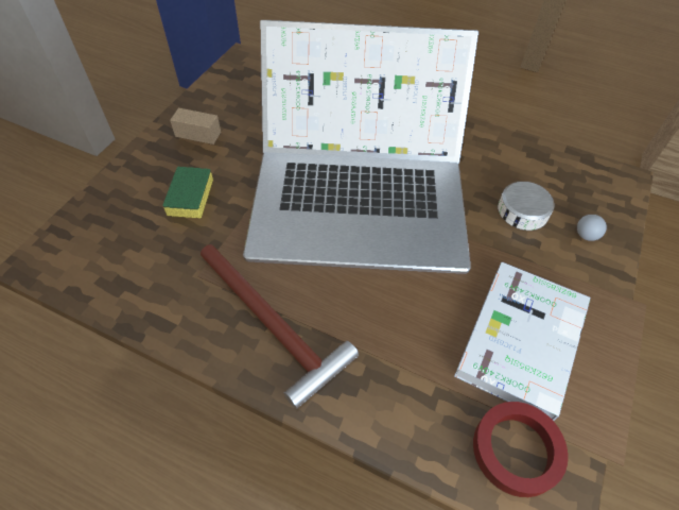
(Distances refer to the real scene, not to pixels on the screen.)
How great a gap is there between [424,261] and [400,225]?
0.258ft

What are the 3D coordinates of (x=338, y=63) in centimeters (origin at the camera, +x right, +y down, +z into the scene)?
(-0.1, -32.2, 85.7)

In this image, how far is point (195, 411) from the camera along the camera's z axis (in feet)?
4.977

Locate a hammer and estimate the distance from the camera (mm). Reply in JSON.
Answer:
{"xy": [283, 334], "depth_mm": 703}

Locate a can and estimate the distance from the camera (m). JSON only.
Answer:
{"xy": [525, 205], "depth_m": 0.836}

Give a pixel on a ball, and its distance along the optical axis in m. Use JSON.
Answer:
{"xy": [591, 227], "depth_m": 0.810}

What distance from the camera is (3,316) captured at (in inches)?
66.45

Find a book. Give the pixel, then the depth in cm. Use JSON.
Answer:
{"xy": [525, 340], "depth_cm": 70.2}

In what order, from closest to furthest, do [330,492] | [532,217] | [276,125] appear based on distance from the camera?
[532,217] → [276,125] → [330,492]

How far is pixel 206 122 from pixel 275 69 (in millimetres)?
166

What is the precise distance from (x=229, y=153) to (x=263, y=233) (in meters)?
0.212

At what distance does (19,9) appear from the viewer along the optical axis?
5.310 feet

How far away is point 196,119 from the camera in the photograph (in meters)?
0.934

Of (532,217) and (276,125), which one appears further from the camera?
(276,125)

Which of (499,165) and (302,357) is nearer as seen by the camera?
(302,357)

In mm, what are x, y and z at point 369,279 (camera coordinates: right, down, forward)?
(47, 38, 785)

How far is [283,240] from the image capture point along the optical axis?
811 millimetres

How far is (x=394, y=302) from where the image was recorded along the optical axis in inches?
30.04

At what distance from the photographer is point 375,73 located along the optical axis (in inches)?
33.93

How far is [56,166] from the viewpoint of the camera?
82.29 inches

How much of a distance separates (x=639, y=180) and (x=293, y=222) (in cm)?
63.1
